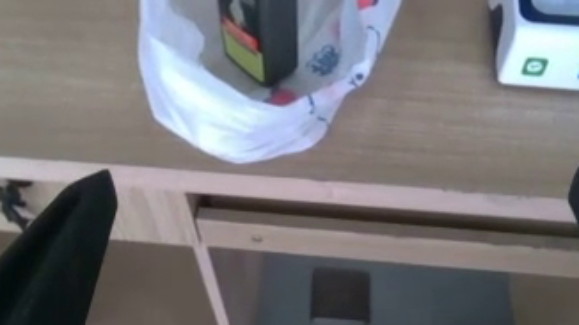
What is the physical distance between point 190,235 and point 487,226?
265 mm

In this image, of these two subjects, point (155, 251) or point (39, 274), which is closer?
point (39, 274)

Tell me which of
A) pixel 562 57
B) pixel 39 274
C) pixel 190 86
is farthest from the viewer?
pixel 562 57

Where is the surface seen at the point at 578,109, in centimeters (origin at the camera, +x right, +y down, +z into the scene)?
(22.5, -4.1, 47.1)

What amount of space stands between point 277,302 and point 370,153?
71.8 cm

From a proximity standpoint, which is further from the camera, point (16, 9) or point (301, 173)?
point (16, 9)

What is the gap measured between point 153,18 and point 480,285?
934mm

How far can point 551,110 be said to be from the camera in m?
0.470

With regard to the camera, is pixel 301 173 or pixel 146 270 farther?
pixel 146 270

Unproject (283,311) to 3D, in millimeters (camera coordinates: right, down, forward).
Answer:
(-13, 281, 1093)

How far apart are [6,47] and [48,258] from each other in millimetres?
480

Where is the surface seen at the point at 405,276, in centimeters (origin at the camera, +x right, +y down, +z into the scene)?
(22.4, 22.4, 114.6)

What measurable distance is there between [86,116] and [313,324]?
726 mm

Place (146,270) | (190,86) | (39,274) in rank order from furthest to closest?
(146,270)
(190,86)
(39,274)

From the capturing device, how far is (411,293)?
1113mm

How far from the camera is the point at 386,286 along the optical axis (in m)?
1.123

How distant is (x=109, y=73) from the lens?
0.494m

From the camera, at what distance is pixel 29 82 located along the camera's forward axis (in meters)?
0.488

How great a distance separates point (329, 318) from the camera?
107.5cm

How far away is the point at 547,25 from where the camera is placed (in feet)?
1.472

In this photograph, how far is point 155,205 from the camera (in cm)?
50.2

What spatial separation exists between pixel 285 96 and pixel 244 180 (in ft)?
0.259

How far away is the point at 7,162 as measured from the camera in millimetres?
443
